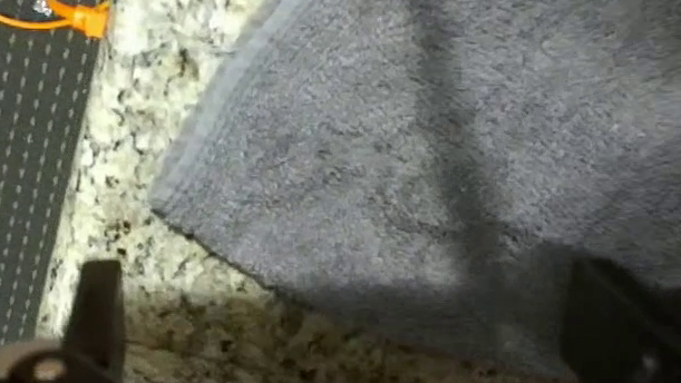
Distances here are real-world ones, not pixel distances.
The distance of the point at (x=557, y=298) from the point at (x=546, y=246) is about 22mm.
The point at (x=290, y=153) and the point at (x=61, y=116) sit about 922mm from each other.
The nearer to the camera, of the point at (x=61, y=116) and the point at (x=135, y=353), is the point at (x=135, y=353).
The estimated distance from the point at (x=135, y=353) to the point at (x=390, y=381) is 114mm.
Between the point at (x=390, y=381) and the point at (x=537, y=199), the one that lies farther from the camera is the point at (x=390, y=381).
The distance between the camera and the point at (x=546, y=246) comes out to 319mm.
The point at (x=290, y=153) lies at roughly 298mm from the camera.
